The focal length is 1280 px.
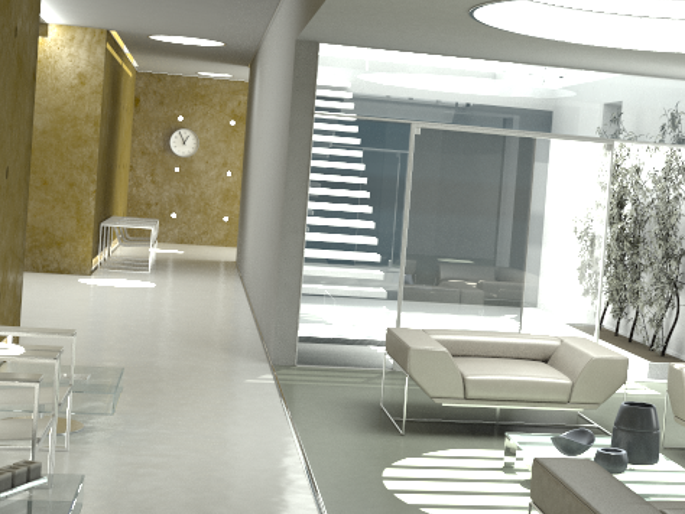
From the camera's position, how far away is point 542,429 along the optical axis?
865 centimetres

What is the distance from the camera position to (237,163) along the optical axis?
84.3ft

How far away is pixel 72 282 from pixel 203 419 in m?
8.70

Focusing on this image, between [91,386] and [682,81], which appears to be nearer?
[91,386]

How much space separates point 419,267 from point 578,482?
629cm

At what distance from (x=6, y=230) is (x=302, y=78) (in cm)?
265

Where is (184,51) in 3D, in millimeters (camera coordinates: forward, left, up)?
(19941, 2388, 3146)

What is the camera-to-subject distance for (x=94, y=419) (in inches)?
322

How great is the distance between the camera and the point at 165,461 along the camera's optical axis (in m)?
7.14

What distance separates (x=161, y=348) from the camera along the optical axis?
1135cm

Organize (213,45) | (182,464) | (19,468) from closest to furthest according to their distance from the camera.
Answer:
(19,468) < (182,464) < (213,45)

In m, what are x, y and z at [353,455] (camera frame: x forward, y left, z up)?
(7.53, -0.07, -1.16)

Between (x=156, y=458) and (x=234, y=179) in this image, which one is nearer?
(x=156, y=458)

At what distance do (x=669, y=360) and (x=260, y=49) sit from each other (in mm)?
8133

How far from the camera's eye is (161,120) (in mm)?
25469

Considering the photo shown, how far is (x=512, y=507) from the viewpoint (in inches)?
256

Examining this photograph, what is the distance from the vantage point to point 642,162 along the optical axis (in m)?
13.0

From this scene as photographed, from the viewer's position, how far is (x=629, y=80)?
11.0 metres

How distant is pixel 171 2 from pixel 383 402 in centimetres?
624

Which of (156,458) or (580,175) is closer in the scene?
(156,458)

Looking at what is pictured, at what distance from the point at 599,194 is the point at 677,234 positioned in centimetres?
170

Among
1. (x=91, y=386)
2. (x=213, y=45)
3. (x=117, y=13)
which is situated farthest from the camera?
(x=213, y=45)

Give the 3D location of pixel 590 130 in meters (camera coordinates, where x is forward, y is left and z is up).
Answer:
(10.96, -2.15, 1.10)
